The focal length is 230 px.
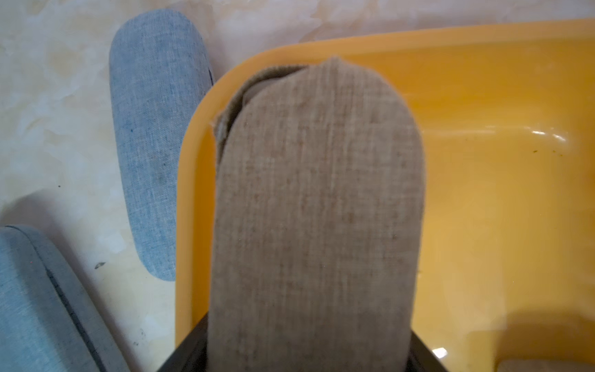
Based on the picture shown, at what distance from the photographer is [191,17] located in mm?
184

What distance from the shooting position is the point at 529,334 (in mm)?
144

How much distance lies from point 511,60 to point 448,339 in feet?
0.507

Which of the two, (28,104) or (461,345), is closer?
(461,345)

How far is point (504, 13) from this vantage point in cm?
17.0

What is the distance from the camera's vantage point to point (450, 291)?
0.150 m

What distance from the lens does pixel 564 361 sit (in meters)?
0.137

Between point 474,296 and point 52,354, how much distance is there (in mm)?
259

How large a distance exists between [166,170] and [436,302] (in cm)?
18.5

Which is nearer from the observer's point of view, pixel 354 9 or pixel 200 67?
pixel 200 67

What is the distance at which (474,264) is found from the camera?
151mm

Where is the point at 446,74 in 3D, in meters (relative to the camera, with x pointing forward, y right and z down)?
(0.121, 0.078, -0.055)

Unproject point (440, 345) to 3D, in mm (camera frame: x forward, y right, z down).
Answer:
(148, 93, 97)

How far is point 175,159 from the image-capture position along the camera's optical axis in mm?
136

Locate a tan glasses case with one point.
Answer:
[315, 219]

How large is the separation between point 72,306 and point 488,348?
0.272m

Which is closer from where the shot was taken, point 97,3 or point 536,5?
point 536,5

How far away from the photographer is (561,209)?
149 millimetres
